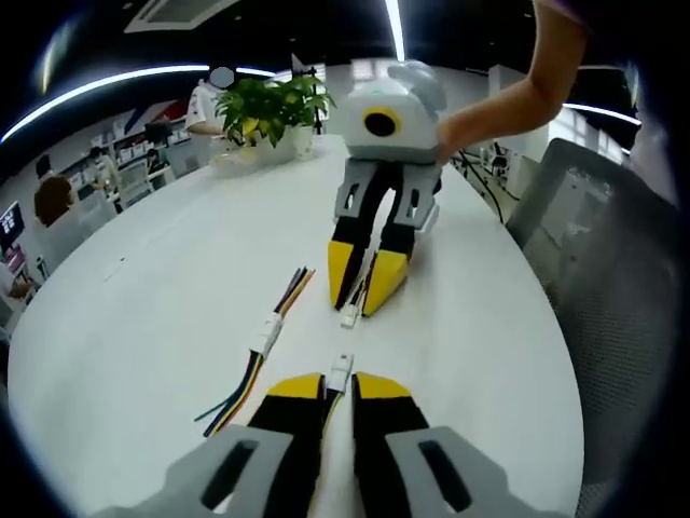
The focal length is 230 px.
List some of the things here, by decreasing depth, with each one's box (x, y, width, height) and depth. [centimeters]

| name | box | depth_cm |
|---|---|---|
| white office chair | [165, 140, 43, 39] | 178.1 |
| green potted plant | [218, 78, 116, 85] | 53.0 |
| multicolored wire harness | [341, 257, 34, 72] | 16.3 |
| multicolored wire harness | [194, 267, 121, 170] | 13.9 |
| multicolored wire harness | [323, 354, 31, 78] | 12.6 |

